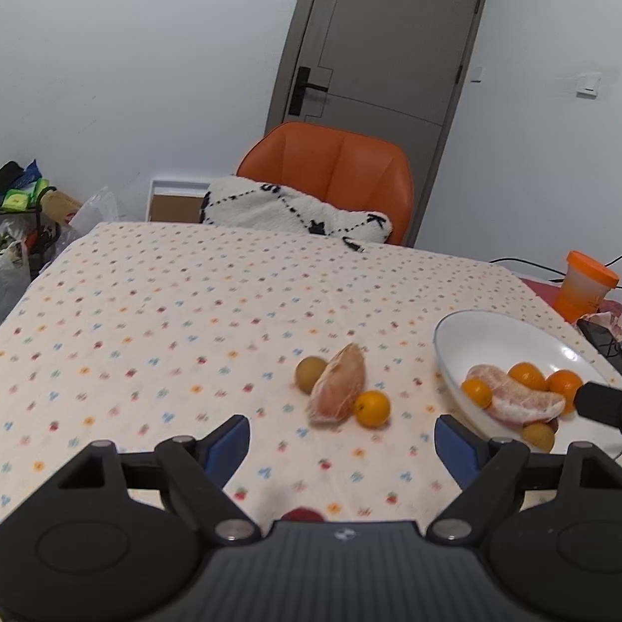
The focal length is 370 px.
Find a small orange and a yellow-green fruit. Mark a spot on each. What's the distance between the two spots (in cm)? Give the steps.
Small orange: at (371, 408), depth ~ 24.0 cm
Yellow-green fruit: at (310, 370), depth ~ 25.7 cm
Gap in the image plane ~ 4.8 cm
Depth gap = 25.7 - 24.0 = 1.7 cm
Distance = sqrt(gap in the image plane**2 + depth gap**2) = sqrt(4.8**2 + 1.7**2) = 5.1 cm
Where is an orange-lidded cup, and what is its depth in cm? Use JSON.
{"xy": [586, 284], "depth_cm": 49.6}
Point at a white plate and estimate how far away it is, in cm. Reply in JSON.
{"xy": [467, 338], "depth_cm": 34.2}
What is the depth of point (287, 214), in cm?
83.5
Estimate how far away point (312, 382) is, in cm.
25.5
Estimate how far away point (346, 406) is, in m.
0.24
